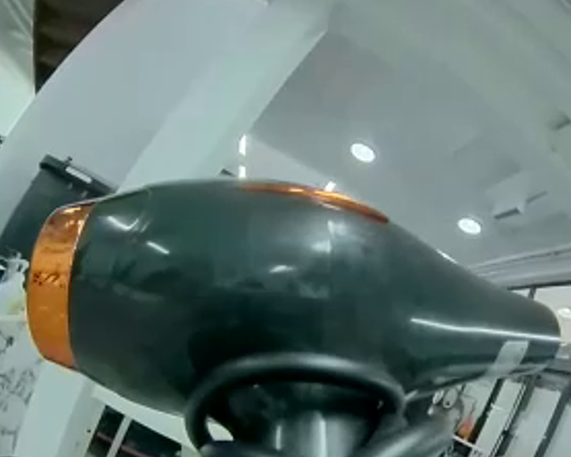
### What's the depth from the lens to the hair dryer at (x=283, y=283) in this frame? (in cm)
8.5 centimetres

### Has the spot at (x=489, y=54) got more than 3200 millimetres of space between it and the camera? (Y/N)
N

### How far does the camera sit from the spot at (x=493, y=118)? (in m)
1.712 metres

